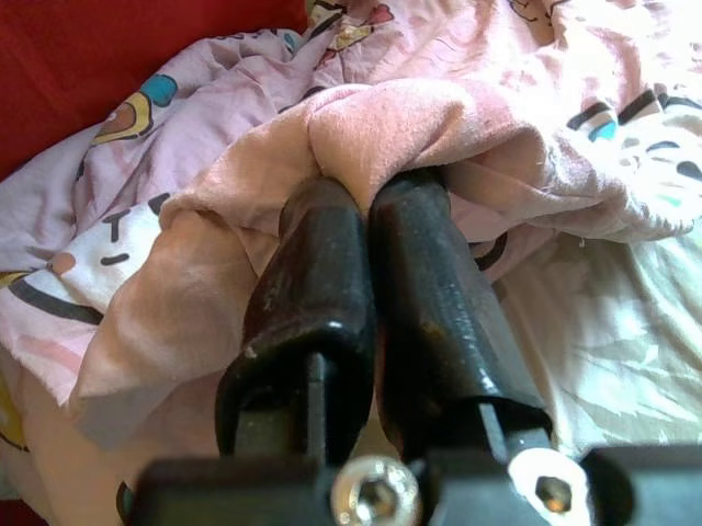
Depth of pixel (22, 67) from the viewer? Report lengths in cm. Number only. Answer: 32.2
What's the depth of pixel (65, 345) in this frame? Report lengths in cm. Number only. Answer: 25.2
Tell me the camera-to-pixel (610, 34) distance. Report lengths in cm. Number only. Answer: 39.1
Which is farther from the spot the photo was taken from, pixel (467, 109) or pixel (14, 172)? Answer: pixel (14, 172)
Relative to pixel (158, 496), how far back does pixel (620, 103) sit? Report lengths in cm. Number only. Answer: 30.8
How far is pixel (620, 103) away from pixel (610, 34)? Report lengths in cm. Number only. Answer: 8.4
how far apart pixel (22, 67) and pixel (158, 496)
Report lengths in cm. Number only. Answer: 38.8
